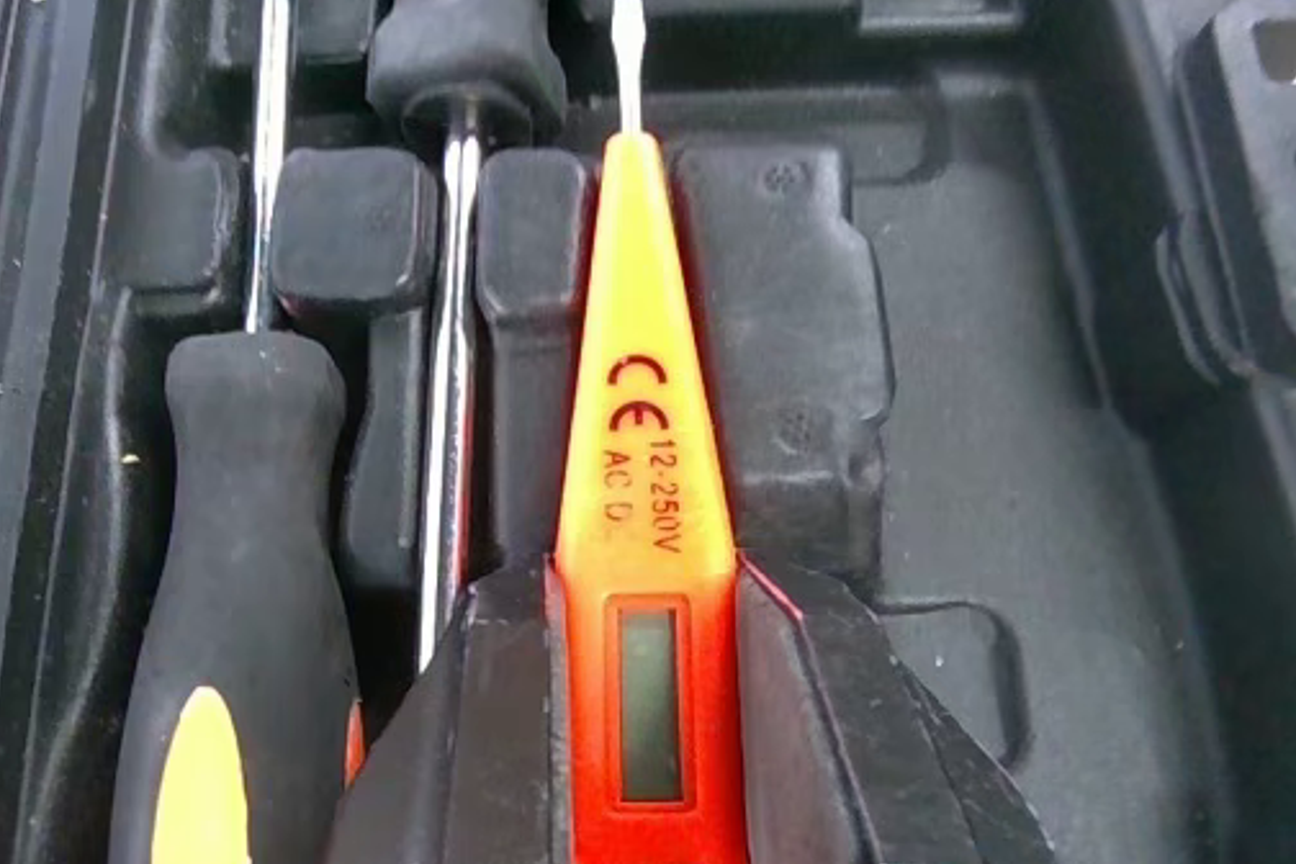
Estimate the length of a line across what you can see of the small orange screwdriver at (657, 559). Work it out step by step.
True size ≈ 1.6 cm
Opposite edges: (556, 561), (733, 558)
Apparent size = √((733 − 556)² + (561 − 558)²) = 177 px
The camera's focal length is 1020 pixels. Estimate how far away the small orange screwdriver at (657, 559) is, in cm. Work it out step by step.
Distance = focal length × true size / apparent size = 1020 × 1.6 / 177 = 9.2 cm
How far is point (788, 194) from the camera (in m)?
0.11
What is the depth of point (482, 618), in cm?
8.7
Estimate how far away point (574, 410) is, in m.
0.11
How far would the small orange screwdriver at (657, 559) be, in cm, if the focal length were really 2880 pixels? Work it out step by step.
Distance = focal length × true size / apparent size = 2880 × 1.6 / 177 = 26.0 cm
